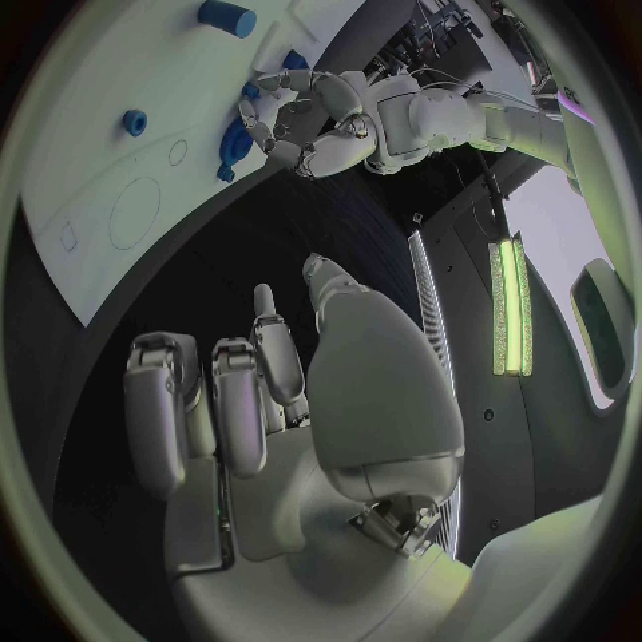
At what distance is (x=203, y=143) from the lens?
14.1 centimetres

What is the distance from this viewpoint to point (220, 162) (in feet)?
0.611

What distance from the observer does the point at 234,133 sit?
16.1 cm

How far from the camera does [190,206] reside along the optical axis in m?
0.185

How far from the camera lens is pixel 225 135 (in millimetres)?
160

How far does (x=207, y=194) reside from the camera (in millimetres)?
205
